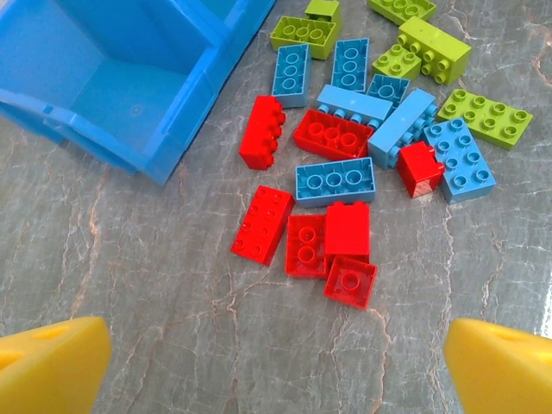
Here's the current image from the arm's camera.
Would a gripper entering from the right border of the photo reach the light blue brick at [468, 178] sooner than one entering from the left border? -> Yes
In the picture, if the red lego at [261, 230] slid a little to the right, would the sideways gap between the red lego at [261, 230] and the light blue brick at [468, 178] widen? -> No
